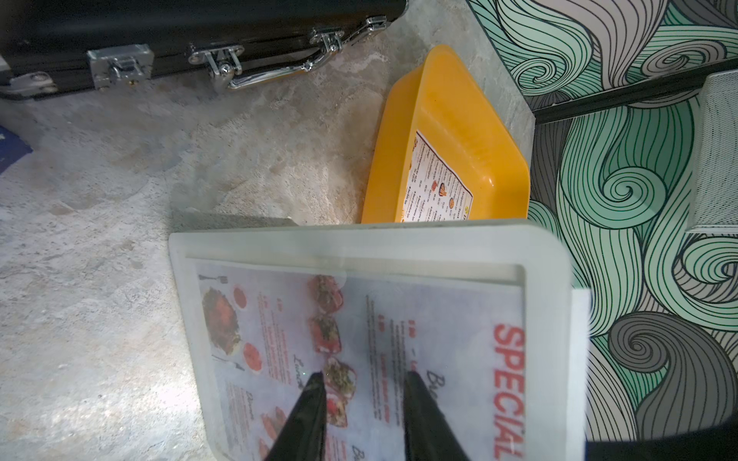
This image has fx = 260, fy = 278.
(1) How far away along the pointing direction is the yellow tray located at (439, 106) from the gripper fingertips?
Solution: 0.335 m
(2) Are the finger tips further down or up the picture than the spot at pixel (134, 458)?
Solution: up
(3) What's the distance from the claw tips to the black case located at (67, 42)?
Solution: 0.180 m
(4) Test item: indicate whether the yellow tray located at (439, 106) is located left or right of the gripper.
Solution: right
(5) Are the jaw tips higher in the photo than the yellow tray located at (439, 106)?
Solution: no
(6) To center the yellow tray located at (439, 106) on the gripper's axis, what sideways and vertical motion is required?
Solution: 0.106 m to the right / 0.076 m up
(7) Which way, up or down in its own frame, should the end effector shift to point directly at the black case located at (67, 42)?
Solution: up
